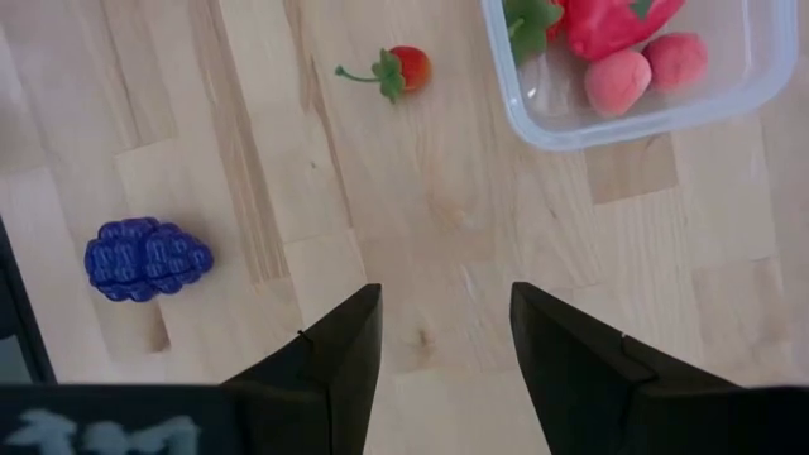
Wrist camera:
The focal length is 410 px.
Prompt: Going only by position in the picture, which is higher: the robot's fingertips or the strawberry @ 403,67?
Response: the strawberry @ 403,67

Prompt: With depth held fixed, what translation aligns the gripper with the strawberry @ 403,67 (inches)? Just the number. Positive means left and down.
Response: [0.5, -2.4]

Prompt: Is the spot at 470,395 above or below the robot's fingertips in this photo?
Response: below

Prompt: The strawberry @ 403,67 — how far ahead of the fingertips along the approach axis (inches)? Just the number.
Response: 5.4

